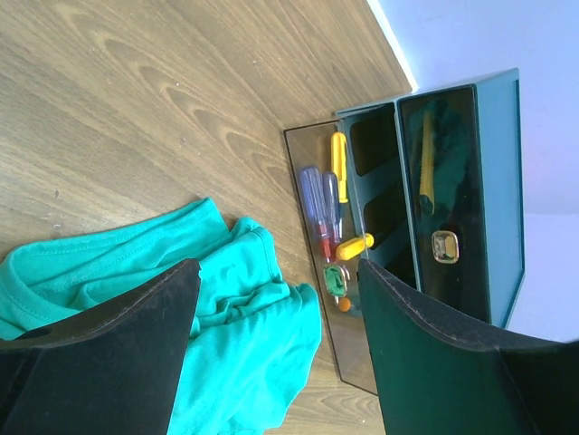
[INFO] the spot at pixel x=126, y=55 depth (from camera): 24.5 centimeters
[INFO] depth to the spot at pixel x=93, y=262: 22.9 centimeters
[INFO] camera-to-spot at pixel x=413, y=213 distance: 41.4 centimeters
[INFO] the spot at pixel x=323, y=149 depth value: 38.6 centimeters
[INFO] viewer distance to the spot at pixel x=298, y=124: 38.6 centimeters
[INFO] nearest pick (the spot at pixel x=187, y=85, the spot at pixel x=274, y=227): the spot at pixel x=187, y=85
